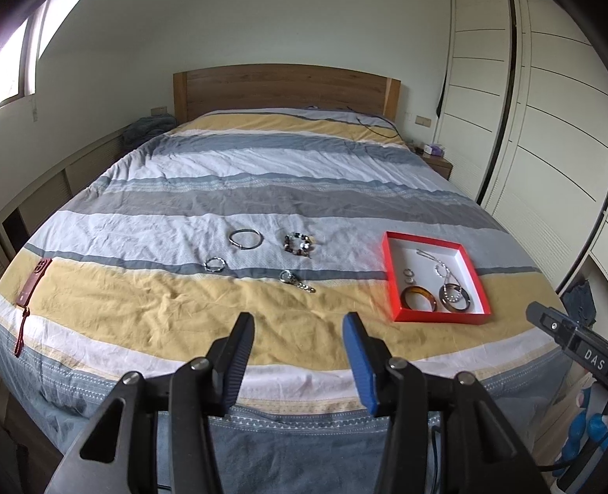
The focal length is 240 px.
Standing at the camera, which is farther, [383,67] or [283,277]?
[383,67]

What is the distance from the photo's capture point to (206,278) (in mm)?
398

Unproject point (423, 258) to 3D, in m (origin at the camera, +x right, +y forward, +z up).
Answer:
(0.266, 0.490, -0.025)

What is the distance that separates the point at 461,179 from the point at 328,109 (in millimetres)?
1196

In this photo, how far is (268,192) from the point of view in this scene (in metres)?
0.655

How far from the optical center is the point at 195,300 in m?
0.355

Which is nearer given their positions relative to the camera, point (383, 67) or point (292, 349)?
point (292, 349)

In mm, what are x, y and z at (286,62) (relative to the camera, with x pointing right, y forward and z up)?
(-124, 1462, 1433)

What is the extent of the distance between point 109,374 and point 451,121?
2.452 meters

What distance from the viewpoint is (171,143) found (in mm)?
1144

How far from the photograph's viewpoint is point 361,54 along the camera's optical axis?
143.3cm

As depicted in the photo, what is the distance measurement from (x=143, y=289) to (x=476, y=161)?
2033mm

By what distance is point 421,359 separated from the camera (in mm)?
306

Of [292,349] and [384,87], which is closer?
[292,349]

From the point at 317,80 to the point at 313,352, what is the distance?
1893 millimetres

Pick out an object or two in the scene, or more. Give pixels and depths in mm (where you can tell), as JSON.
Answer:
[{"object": "wooden headboard", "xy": [286, 87], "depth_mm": 1559}, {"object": "beaded bracelet", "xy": [298, 244]}, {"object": "small silver ring bracelet", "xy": [214, 264]}, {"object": "red box", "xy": [392, 281], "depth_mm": 400}, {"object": "red strap", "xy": [33, 281]}, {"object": "silver bangle", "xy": [246, 238]}]

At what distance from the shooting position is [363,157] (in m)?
1.054

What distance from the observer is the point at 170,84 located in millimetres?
1429
